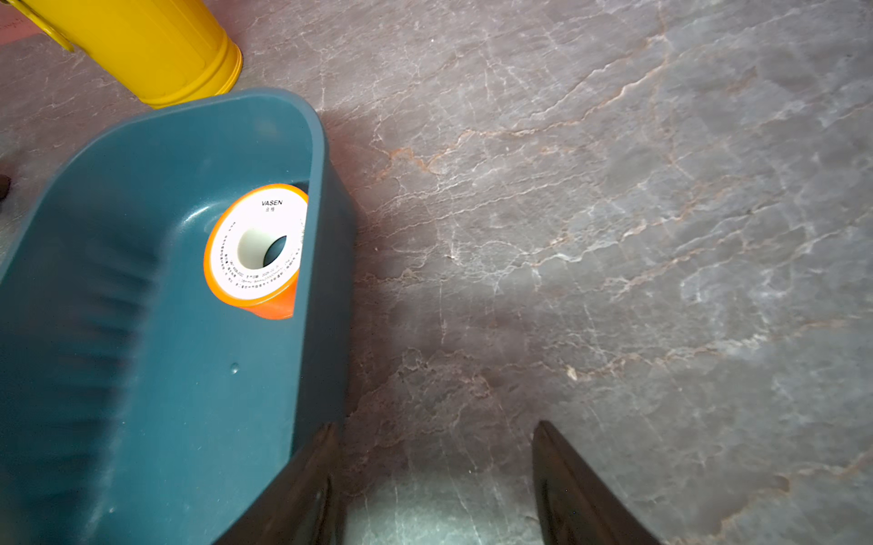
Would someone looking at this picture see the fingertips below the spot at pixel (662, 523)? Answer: no
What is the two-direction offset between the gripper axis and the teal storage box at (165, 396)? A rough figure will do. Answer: left: 6 inches and down: 2 inches
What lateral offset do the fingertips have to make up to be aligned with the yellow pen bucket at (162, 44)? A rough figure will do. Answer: left: 8 inches
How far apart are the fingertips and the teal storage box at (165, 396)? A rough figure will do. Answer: 7 inches
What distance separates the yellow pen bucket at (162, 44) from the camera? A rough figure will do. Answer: 9 inches
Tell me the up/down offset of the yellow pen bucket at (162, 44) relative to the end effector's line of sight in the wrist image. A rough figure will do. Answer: up: 5 inches
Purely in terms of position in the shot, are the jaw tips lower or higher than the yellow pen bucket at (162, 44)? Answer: lower
